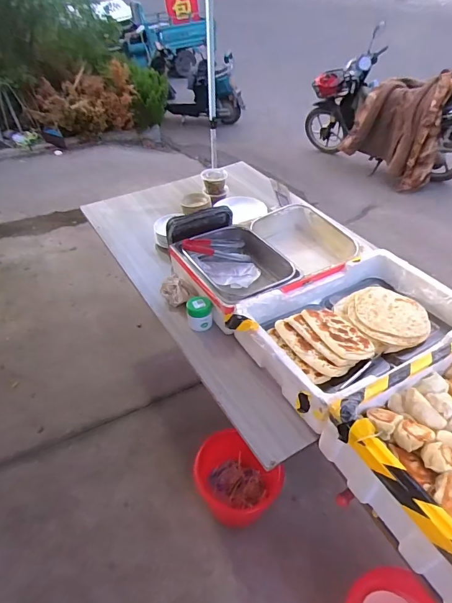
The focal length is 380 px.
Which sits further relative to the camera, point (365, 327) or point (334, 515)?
point (334, 515)

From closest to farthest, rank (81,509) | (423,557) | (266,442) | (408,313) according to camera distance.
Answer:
(423,557) < (266,442) < (408,313) < (81,509)

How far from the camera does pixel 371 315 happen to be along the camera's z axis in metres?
1.085

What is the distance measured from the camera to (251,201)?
5.314 ft

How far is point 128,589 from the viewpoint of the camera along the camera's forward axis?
1.230 m

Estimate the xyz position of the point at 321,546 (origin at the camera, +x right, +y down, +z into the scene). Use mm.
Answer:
(349, 890, 1329)

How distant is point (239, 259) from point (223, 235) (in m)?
0.113

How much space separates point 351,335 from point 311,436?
0.307 meters

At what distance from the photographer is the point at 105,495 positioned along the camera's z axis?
146.2cm

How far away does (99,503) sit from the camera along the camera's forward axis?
143.8cm

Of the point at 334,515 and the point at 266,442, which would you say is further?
the point at 334,515

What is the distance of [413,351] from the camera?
3.348 ft

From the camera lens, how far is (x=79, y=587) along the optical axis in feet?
4.072

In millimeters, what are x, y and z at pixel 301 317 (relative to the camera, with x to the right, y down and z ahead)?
(214, 45, 1076)

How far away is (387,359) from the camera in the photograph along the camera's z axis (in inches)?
40.49

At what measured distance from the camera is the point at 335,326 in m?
1.053

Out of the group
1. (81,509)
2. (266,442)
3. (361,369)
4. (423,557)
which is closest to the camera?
(423,557)

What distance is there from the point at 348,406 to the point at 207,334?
503 millimetres

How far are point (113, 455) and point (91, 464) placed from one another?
9.3cm

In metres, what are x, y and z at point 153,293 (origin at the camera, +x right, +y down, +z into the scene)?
(-0.248, -0.026, 1.319)

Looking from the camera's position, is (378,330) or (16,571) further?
(16,571)

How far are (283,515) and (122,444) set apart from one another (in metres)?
0.719

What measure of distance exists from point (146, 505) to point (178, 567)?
261 mm
